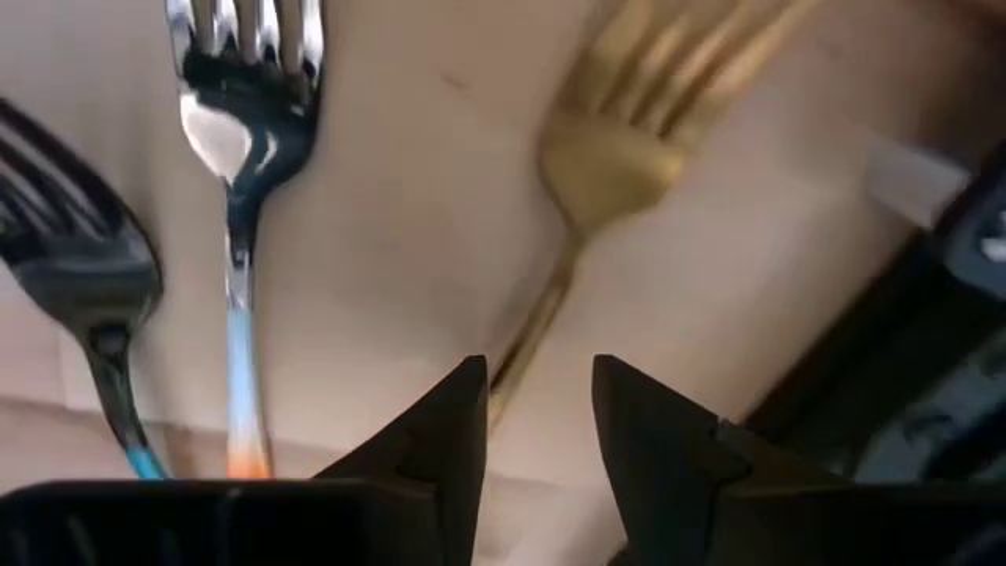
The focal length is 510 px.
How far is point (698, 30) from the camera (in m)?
0.077
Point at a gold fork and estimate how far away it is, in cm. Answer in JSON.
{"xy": [676, 54], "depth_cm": 7.8}
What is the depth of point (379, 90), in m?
0.079
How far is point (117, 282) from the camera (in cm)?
9.2
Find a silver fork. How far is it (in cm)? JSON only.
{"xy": [249, 99], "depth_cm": 7.8}
